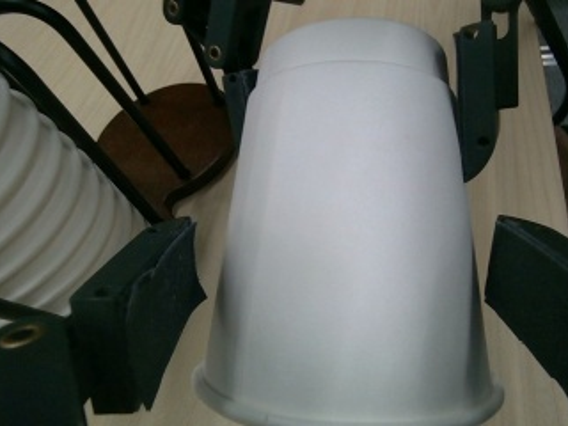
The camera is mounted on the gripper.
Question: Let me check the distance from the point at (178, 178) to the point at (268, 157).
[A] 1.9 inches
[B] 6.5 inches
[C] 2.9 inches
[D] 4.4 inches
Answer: B

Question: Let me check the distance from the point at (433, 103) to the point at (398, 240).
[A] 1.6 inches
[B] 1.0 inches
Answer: A

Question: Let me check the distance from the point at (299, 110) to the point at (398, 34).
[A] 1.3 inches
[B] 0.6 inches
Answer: A

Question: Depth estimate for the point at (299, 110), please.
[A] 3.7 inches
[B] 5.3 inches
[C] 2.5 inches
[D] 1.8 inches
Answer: A

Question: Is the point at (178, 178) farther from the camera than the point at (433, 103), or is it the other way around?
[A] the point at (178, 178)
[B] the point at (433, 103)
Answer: A

